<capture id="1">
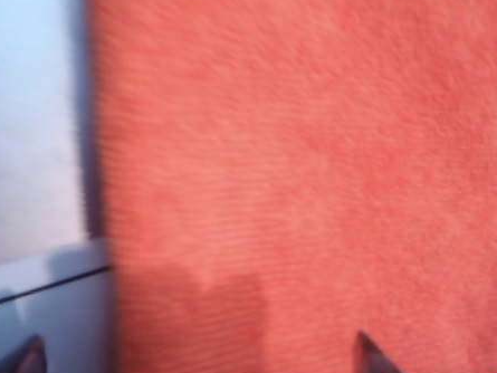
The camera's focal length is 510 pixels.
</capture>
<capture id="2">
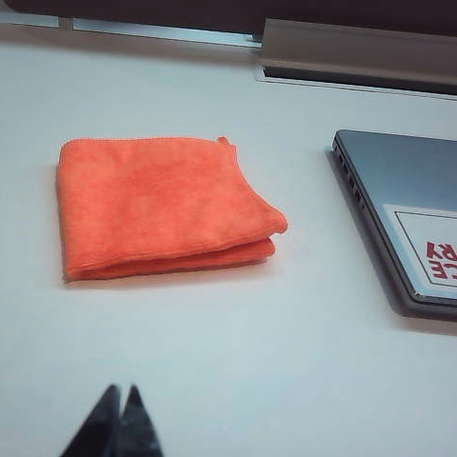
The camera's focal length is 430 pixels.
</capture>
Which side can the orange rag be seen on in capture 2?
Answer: left
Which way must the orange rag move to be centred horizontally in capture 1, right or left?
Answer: left
